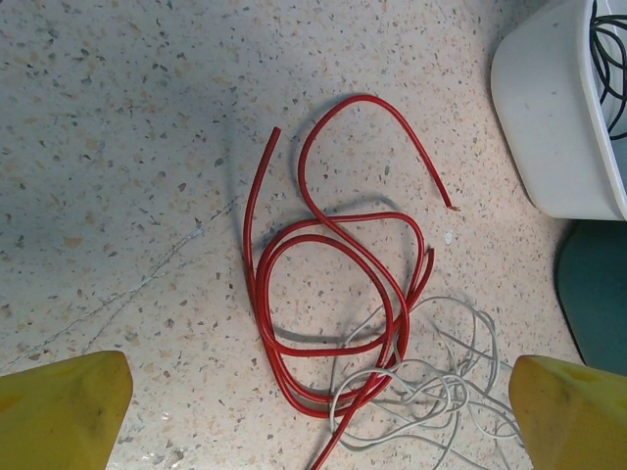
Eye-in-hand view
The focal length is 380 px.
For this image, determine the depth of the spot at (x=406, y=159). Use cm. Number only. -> 22
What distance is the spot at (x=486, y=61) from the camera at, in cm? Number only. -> 26
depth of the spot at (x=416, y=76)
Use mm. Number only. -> 224
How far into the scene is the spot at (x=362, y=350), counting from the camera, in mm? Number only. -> 192
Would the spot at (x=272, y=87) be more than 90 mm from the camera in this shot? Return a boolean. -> true
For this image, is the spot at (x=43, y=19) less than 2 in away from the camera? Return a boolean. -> false
